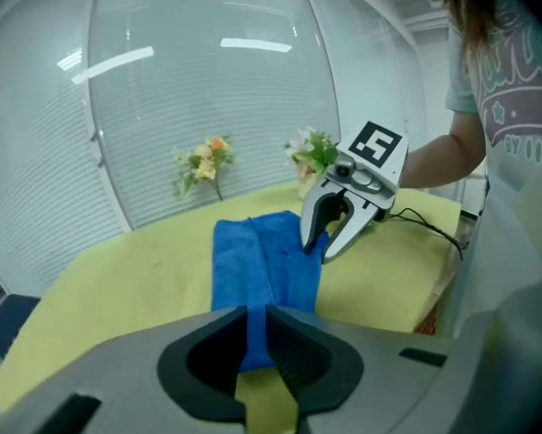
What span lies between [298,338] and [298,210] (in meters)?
0.330

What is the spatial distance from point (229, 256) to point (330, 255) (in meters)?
0.140

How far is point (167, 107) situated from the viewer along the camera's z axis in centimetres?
39.5

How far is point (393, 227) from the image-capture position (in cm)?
25.9

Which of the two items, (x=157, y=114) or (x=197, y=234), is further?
(x=157, y=114)

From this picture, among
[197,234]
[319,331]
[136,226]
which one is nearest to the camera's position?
[319,331]

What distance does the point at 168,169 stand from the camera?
1.492 feet

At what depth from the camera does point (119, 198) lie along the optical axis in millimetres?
390

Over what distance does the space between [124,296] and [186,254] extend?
5.22 inches

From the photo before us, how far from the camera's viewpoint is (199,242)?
0.295 m

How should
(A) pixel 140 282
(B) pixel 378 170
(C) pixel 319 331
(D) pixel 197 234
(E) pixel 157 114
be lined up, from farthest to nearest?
(E) pixel 157 114 → (D) pixel 197 234 → (A) pixel 140 282 → (B) pixel 378 170 → (C) pixel 319 331

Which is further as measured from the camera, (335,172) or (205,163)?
(205,163)

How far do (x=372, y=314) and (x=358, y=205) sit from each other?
13.1 cm

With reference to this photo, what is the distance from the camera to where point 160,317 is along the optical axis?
0.447 ft

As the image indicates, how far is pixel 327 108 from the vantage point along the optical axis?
0.681 m

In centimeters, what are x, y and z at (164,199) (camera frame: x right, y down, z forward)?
(-37.9, -6.9, 47.7)

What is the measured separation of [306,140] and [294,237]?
249mm

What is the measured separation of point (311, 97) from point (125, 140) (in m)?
0.783

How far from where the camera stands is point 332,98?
677 mm

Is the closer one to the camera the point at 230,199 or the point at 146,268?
the point at 146,268

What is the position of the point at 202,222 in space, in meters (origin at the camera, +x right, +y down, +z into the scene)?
(-0.186, 0.012, 0.393)

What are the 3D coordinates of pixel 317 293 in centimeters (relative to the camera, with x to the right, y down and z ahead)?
(5.4, 8.5, 15.9)

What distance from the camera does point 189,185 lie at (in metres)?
0.457
